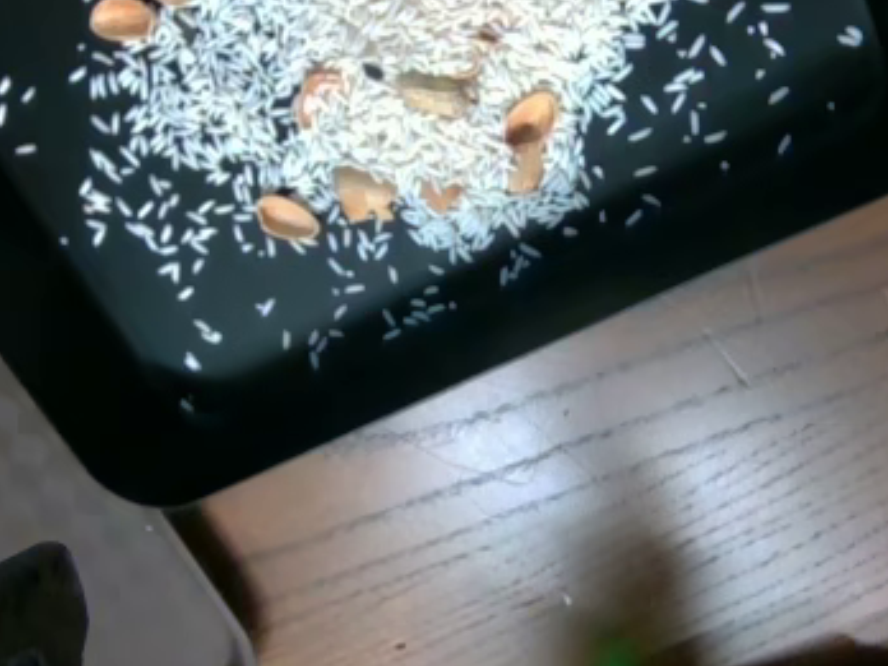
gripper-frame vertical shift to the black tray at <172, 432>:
Down 0.082 m
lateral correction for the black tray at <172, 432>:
Left 0.106 m
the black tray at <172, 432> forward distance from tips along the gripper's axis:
0.168 m
